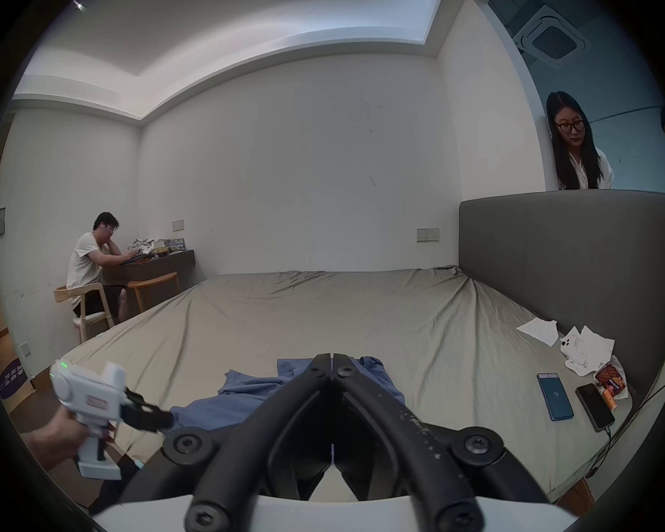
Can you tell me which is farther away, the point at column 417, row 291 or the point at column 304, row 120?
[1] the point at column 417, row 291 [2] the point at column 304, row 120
[2] the point at column 304, row 120
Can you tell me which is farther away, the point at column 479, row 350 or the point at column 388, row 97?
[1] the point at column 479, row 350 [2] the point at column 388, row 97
[2] the point at column 388, row 97
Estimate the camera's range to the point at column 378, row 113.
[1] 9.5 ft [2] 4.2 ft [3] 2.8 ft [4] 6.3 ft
[2] 4.2 ft
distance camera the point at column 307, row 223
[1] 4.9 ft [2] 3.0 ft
[1] 4.9 ft
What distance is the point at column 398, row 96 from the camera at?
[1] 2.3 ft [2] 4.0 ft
[2] 4.0 ft
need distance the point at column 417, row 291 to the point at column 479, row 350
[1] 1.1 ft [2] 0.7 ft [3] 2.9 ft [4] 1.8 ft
[4] 1.8 ft
